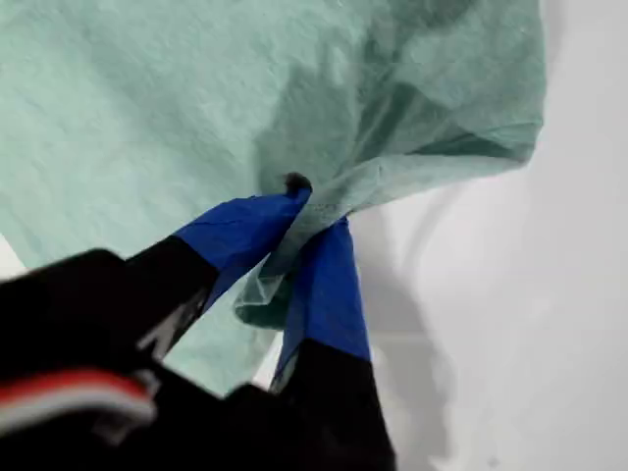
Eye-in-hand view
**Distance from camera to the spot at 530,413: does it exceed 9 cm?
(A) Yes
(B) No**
A

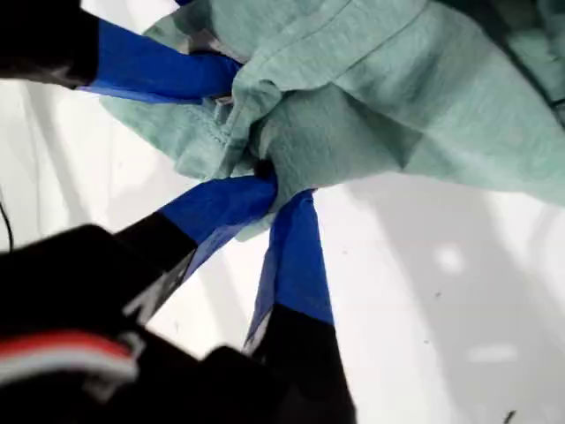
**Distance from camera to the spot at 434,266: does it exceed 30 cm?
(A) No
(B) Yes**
A

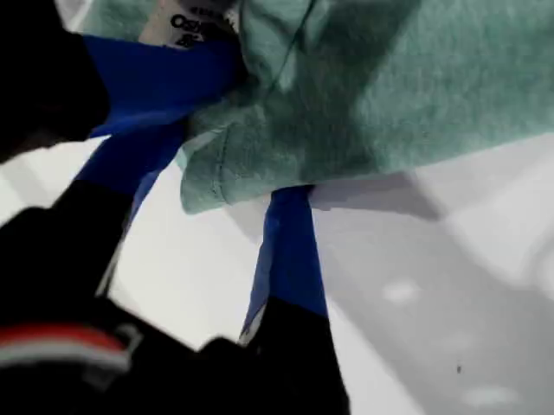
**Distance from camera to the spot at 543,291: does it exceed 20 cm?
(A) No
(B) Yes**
A

